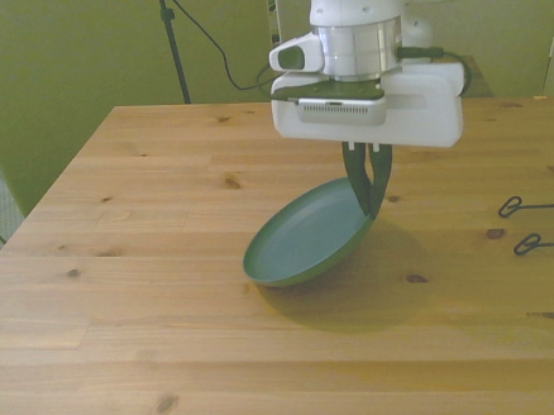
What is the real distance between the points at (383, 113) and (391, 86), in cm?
2.9
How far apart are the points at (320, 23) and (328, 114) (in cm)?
10.1
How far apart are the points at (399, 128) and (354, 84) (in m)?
0.063
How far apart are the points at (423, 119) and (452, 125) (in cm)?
2.8
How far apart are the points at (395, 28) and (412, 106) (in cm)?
7.5
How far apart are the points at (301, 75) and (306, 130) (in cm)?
6.6
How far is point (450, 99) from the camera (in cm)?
45.0
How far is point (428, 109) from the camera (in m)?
0.462
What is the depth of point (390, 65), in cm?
45.8
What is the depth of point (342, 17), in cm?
43.2
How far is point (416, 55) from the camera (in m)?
0.458
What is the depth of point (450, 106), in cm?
45.3
